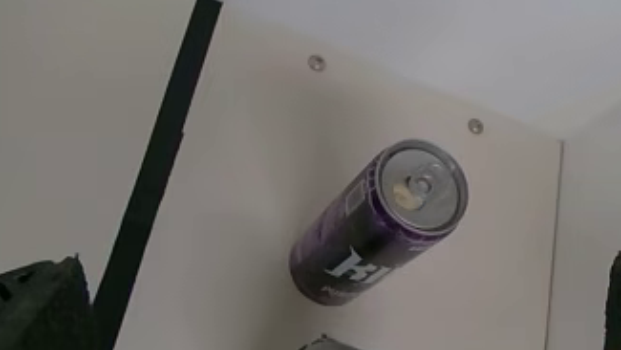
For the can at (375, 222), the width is 5 centimetres.
